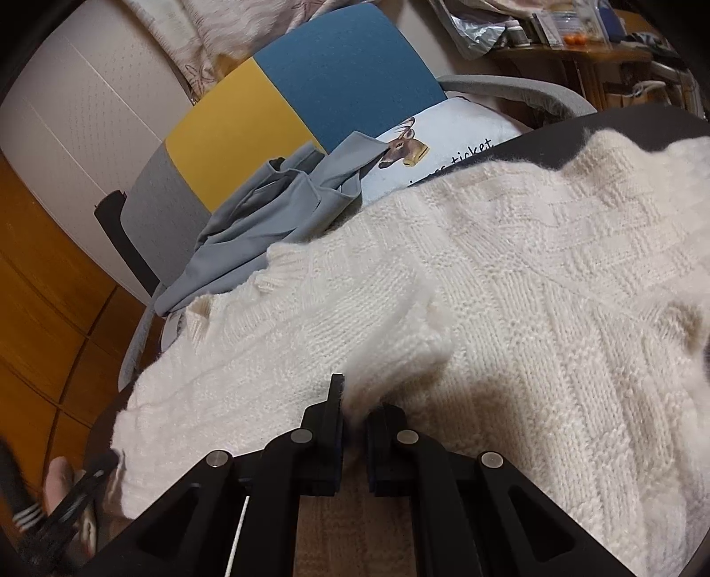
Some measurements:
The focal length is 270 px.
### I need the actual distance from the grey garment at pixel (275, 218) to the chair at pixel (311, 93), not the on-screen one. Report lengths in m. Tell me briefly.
Approximately 0.365 metres.

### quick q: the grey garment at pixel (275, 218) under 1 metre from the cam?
Yep.

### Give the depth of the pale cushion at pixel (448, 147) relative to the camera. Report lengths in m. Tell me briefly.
It's about 0.417 metres away.

